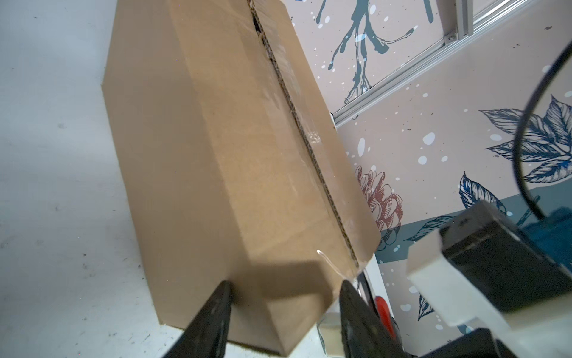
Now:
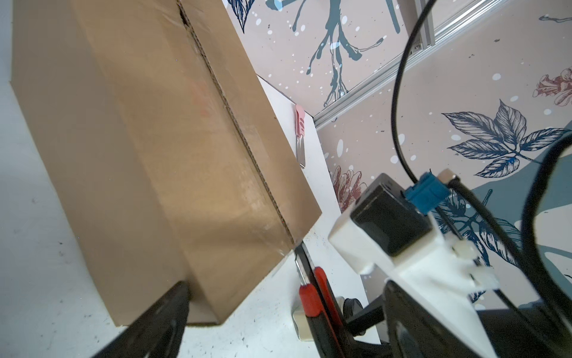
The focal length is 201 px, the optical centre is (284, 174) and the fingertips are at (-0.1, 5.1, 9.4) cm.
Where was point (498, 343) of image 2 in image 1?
out of view
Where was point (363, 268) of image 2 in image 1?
[458, 320]
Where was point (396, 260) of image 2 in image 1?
[513, 321]
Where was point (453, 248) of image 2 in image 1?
out of view
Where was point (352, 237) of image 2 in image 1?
[444, 280]
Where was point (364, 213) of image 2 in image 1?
[466, 253]
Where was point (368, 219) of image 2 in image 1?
[472, 262]
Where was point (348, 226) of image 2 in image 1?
[439, 265]
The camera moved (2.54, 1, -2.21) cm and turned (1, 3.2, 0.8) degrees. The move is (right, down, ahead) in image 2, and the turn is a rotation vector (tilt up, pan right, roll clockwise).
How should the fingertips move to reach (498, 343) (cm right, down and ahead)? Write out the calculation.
Match in image 1: out of view, so can't triangulate
Depth ~ 10.1 cm
Right of the camera ~ 10.8 cm
Down from the camera ~ 7.9 cm
Offset = (right, down, depth) - fingertips = (10.8, 7.9, 10.1) - (-0.1, 5.1, 9.4) = (10.9, 2.8, 0.7) cm
Between the fingers? no
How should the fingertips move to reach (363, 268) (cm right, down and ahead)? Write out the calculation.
Match in image 1: (458, 320)
Lens distortion: small
Corrected for the turn = (458, 320) rotated by (-1, -3.2, -0.8) degrees = (443, 316)
Disparity in x = 443 - 363 = 80 px
Pixels from centre = 443 - 284 = 159 px
Depth = (focal length * move right - pixels from centre * move ahead) / disparity = (201 * 2.54 - 159 * (-2.21)) / 80 = (510.54 - (-351.39)) / 80 = 861.93 / 80 = 10.8 cm
Right of the camera ~ 4.2 cm
Down from the camera ~ 4.7 cm
Offset = (right, down, depth) - fingertips = (4.2, 4.7, 10.8) - (-0.1, 5.1, 9.4) = (4.3, -0.4, 1.4) cm
Between the fingers? maybe
